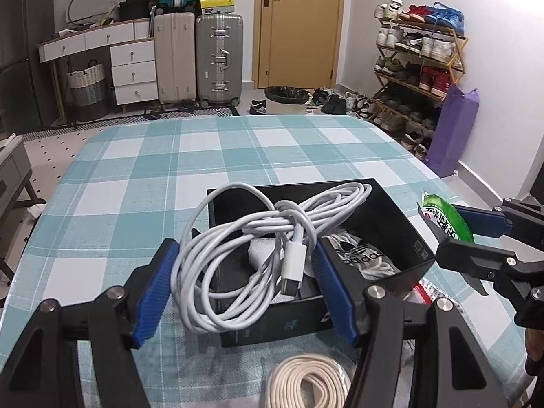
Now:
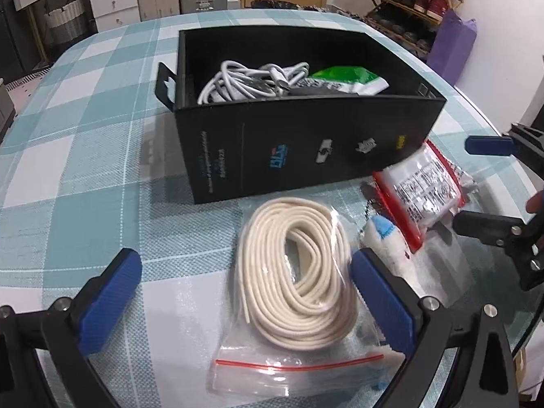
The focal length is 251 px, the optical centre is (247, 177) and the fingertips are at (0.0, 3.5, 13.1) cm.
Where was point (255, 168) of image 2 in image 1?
[272, 330]
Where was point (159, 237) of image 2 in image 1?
[194, 371]
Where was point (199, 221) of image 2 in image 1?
[226, 361]
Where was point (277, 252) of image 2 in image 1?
[295, 392]
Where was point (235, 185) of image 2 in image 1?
[256, 339]
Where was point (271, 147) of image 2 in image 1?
[285, 322]
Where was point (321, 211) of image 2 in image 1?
[329, 364]
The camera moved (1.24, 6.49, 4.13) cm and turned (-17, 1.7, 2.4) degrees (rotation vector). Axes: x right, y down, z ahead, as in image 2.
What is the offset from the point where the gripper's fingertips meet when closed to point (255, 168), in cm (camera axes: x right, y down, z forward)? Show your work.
In image 1: (272, 330)
Lens distortion: too large to triangulate
Depth by eye ≈ 14.0 cm
Right of the camera = (x - centre x) · depth / focal length = (255 - 247) · 14.0 / 251 = 0.4 cm
Down from the camera = (y - centre y) · depth / focal length = (168 - 177) · 14.0 / 251 = -0.5 cm
From the fingertips = (right, down, depth) - fingertips = (0.4, -0.5, 14.0) - (0.0, 3.5, 13.1) = (0.4, -4.0, 0.9) cm
If I closed now, would that point be between the fingertips? no
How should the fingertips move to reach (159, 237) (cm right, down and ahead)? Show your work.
In image 1: (194, 371)
Lens distortion: too large to triangulate
Depth by eye ≈ 14.1 cm
Right of the camera ≈ -5.3 cm
Down from the camera ≈ 3.6 cm
From the fingertips = (right, down, depth) - fingertips = (-5.3, 3.6, 14.1) - (0.0, 3.5, 13.1) = (-5.3, 0.1, 1.0) cm
If I closed now, would that point be between the fingertips? no
